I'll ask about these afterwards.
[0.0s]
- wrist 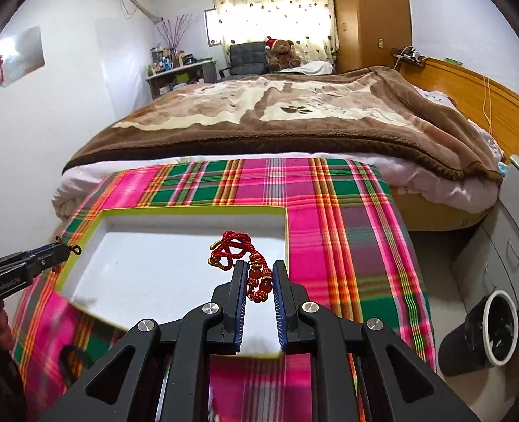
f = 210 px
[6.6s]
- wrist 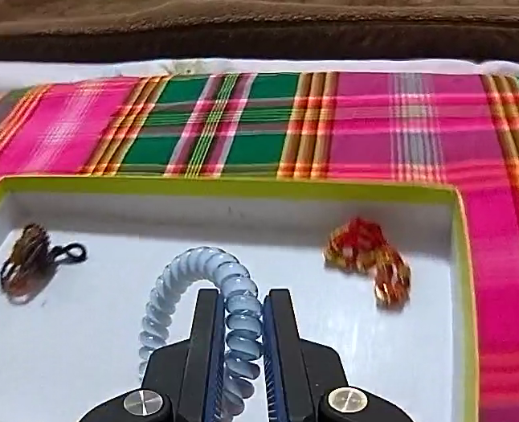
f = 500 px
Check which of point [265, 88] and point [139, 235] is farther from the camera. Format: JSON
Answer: {"value": "point [265, 88]"}
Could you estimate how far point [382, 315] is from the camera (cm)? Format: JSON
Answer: {"value_cm": 21.9}
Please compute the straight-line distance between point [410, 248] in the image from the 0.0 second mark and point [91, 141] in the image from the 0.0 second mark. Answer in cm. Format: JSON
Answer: {"value_cm": 105.4}
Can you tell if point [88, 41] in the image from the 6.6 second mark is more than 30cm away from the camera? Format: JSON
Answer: {"value": true}
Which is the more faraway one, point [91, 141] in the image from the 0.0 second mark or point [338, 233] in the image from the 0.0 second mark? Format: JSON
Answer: {"value": "point [91, 141] in the image from the 0.0 second mark"}
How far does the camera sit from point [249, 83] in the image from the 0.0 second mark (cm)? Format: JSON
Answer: {"value_cm": 128.0}
